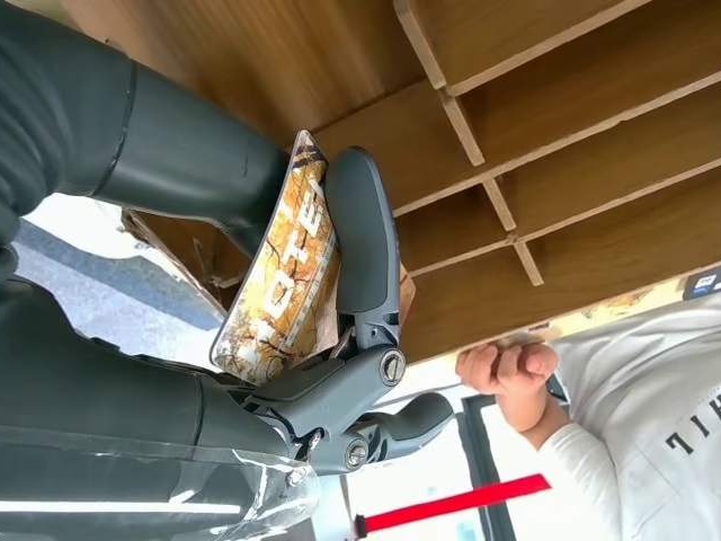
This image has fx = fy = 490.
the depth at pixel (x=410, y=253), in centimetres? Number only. 17
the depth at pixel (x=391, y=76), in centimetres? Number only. 18
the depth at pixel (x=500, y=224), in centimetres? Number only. 16
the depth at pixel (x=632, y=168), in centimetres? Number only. 15
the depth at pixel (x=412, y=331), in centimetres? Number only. 19
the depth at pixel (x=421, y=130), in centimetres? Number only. 16
